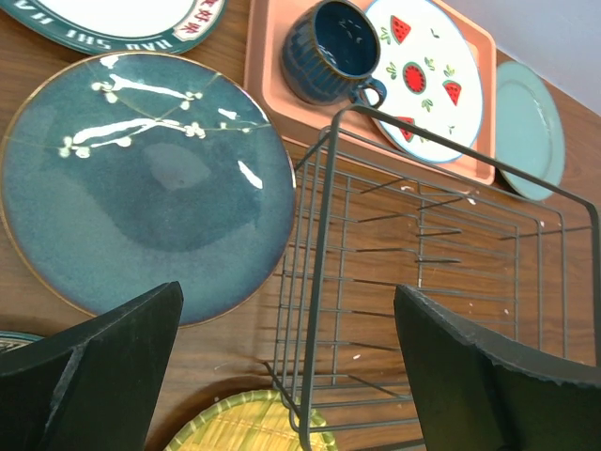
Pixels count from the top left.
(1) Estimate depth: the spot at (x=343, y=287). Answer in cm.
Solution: 38.4 cm
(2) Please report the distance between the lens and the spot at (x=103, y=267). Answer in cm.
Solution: 26.3 cm
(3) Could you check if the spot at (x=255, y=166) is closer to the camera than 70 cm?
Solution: Yep
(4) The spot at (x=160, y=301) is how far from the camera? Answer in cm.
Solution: 12.6 cm
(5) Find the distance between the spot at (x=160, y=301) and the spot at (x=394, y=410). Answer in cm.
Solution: 36.1 cm
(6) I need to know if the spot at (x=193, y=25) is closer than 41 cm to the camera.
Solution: Yep
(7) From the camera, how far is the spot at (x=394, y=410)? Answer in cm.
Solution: 40.4 cm
